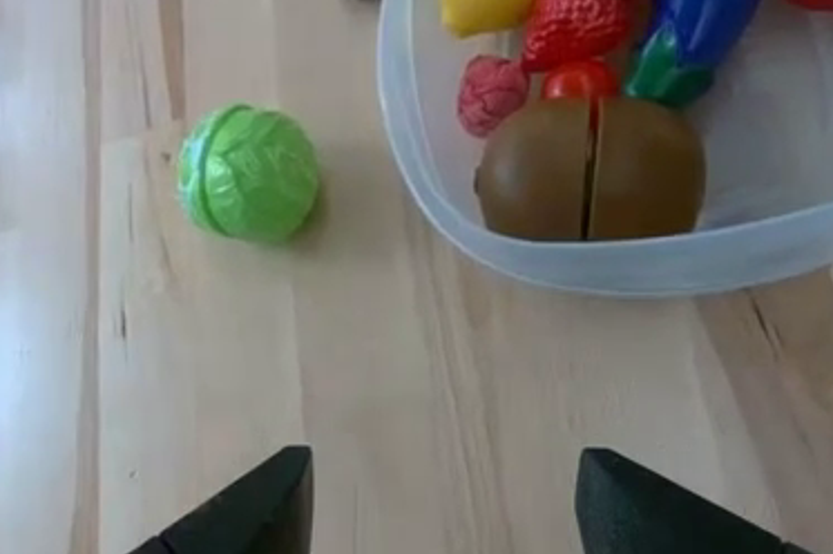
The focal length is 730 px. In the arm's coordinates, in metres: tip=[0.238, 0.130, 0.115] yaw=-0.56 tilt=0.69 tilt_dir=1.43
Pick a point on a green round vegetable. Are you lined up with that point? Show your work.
Green round vegetable: pixel (251, 175)
Spot straight below the gripper: (558, 524)
Offset right in the image ≈ -0.090 m
Offset up in the image ≈ 0.116 m
Image right, in the arm's axes = (cos(yaw), sin(yaw)) = (cos(-0.56), sin(-0.56)) = (0.847, -0.531)
Image up, in the arm's axes = (-sin(yaw), cos(yaw)) = (0.531, 0.847)
Move = offset right × image right + offset up × image up = -0.090 × (0.847, -0.531) + 0.116 × (0.531, 0.847) = (-0.015, 0.146) m
New position = tip + move = (0.238, 0.130) + (-0.015, 0.146) = (0.223, 0.276) m
Distance to move = √((-0.015)² + 0.146²) = 0.147 m
Lined up (within 0.02 m)? 0.147 ≥ 0.02, so no
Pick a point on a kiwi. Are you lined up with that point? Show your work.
Kiwi: pixel (590, 168)
Spot straight below the gripper: (558, 524)
Offset right in the image ≈ 0.020 m
Offset up in the image ≈ 0.094 m
Image right, in the arm's axes = (cos(yaw), sin(yaw)) = (cos(-0.56), sin(-0.56)) = (0.847, -0.531)
Image up, in the arm's axes = (-sin(yaw), cos(yaw)) = (0.531, 0.847)
Move = offset right × image right + offset up × image up = 0.020 × (0.847, -0.531) + 0.094 × (0.531, 0.847) = (0.067, 0.069) m
New position = tip + move = (0.238, 0.130) + (0.067, 0.069) = (0.305, 0.199) m
Distance to move = √(0.067² + 0.069²) = 0.096 m
Lined up (within 0.02 m)? 0.096 ≥ 0.02, so no
